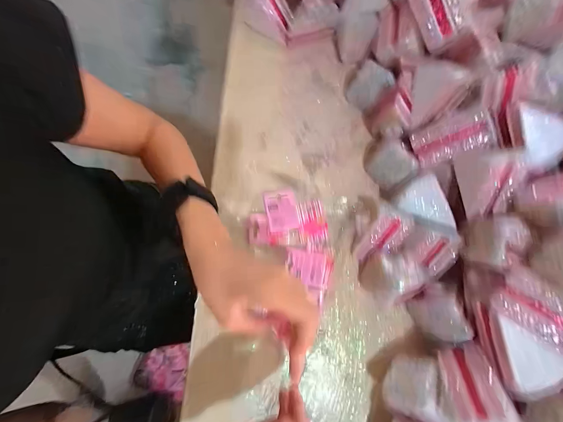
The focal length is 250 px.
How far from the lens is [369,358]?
34.8cm

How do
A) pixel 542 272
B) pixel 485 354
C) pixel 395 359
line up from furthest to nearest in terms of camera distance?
pixel 395 359 > pixel 485 354 > pixel 542 272

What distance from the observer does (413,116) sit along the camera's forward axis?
0.357 m

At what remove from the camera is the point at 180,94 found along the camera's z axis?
1332 millimetres

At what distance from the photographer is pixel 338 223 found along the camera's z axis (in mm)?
372

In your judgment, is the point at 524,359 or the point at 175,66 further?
the point at 175,66

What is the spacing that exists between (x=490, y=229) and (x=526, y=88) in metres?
0.170

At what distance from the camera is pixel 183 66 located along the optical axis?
49.67 inches

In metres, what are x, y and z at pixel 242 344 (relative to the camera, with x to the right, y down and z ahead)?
(-0.052, 0.179, 0.334)

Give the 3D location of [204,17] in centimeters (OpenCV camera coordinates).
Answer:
(-44.4, -112.0, 143.5)

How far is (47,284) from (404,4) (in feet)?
1.937

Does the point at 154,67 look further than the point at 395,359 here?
Yes

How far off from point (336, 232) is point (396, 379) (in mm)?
198

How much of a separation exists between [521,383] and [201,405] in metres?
0.365

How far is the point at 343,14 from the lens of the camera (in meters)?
0.408

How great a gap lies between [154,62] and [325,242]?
1.375 m

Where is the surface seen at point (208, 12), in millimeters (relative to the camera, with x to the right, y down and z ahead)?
(-412, -1134, 1412)

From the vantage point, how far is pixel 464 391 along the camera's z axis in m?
0.263

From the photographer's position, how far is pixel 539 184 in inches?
12.04

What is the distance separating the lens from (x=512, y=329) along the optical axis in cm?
28.9

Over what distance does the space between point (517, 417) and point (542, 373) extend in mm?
53

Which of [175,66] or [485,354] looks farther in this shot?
[175,66]

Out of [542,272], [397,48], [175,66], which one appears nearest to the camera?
[542,272]
